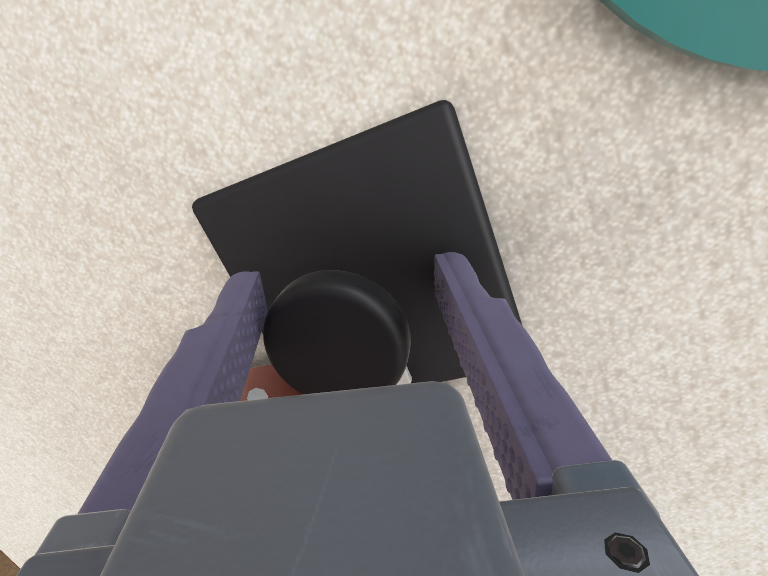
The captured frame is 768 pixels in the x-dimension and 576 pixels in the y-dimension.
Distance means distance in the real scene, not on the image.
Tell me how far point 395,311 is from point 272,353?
0.141 feet

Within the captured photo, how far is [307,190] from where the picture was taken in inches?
6.75

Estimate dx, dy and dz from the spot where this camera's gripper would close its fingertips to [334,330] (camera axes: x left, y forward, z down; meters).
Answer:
(0.003, -0.027, 0.015)

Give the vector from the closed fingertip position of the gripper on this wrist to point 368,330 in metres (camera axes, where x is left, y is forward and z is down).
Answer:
(-0.008, -0.029, 0.015)

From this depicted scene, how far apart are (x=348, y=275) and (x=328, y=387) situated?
39 millimetres

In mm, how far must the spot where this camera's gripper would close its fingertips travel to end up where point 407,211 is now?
34

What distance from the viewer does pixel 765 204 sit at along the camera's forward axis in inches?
5.92

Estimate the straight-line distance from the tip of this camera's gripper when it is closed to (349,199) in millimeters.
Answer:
31

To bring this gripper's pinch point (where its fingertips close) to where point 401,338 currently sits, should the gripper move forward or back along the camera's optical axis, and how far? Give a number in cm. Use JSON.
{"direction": "back", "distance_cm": 2.8}

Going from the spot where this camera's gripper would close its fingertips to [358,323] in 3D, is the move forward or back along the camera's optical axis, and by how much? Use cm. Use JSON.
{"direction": "back", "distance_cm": 2.9}

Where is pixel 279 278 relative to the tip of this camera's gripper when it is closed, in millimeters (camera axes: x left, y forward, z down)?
(31, 23, -2)

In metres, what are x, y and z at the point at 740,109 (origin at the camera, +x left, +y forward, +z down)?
(-0.108, 0.140, -0.054)

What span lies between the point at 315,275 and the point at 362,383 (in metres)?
0.038

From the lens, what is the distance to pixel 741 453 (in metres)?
0.195

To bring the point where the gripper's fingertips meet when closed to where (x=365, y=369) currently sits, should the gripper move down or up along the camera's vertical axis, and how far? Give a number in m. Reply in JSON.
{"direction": "down", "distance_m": 0.028}

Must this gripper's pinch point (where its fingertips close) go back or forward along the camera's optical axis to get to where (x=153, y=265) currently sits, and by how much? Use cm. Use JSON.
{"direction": "forward", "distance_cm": 3.6}

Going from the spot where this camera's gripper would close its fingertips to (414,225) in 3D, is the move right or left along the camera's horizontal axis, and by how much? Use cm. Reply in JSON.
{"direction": "right", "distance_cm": 2.4}

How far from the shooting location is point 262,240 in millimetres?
184

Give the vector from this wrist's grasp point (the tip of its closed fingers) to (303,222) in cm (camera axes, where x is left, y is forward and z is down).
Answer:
(1.9, 0.9, -2.3)

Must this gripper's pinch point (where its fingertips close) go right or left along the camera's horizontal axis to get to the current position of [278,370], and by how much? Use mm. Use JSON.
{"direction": "left", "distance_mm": 23}
